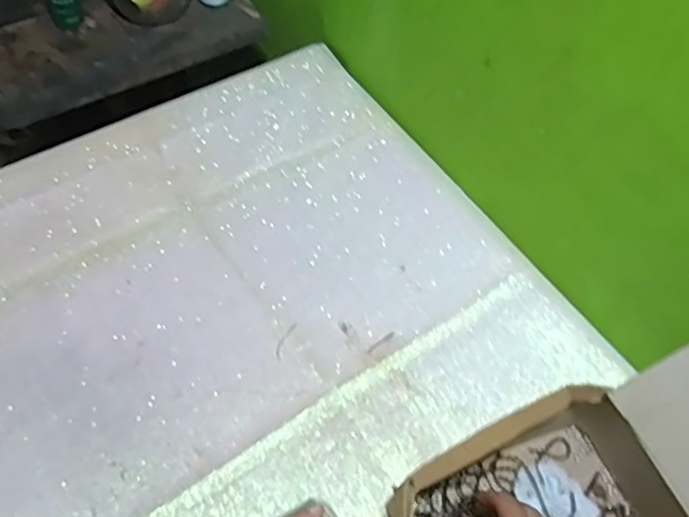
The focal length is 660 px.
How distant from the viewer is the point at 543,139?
0.64m

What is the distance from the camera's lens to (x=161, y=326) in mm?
655

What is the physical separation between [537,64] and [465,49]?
0.323 feet

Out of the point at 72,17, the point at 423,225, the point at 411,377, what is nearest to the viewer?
the point at 411,377

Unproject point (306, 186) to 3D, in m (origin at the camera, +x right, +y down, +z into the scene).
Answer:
(-0.045, -0.085, 0.773)

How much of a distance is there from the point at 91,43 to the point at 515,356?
66.9 cm

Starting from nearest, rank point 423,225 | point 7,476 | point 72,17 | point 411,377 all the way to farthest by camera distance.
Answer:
point 7,476 < point 411,377 < point 423,225 < point 72,17

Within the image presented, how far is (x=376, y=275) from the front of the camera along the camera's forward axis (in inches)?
28.14

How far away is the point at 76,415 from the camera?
60.0 cm

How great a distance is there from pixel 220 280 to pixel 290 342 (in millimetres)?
104

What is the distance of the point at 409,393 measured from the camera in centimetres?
64.4

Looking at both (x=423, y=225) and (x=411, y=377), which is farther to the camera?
(x=423, y=225)

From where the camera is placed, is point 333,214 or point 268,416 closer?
point 268,416

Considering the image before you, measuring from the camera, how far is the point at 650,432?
51.4cm

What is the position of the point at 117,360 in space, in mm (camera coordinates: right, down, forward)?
(-221, 99, 629)

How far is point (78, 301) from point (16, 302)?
6.2 cm

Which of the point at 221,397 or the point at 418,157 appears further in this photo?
the point at 418,157

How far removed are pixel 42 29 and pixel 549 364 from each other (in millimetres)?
772

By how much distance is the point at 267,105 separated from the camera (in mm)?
819

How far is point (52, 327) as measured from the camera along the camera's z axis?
64.6 centimetres

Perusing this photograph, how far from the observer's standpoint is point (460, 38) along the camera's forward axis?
68.0 cm

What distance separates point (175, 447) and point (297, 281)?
0.21 metres

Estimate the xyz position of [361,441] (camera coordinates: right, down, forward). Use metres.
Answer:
(0.015, 0.170, 0.615)
